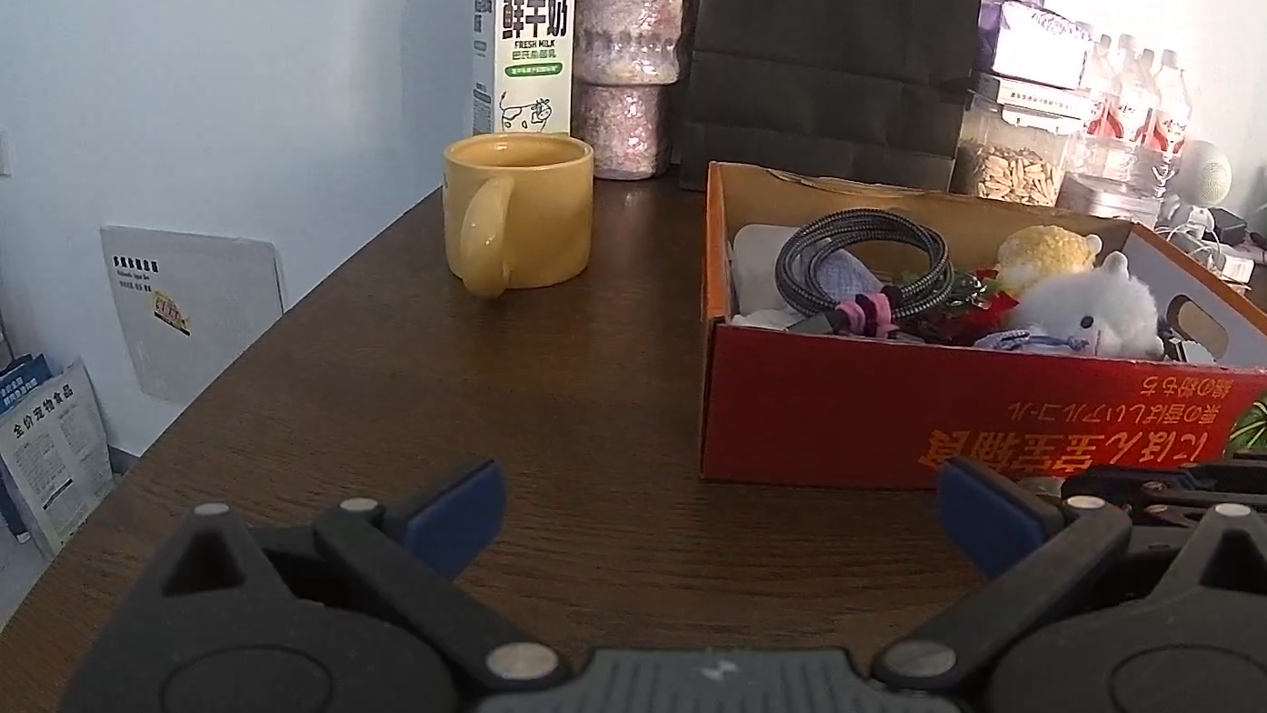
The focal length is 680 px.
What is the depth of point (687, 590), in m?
0.21
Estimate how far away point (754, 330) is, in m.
0.23
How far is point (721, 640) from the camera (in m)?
0.19
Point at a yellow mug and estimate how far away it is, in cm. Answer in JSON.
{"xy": [517, 191], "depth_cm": 36.8}
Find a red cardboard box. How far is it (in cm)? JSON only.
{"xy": [795, 409], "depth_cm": 24.4}
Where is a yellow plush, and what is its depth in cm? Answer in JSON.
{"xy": [1037, 253], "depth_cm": 34.9}
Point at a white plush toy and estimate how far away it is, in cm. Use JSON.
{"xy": [1102, 310], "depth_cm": 28.1}
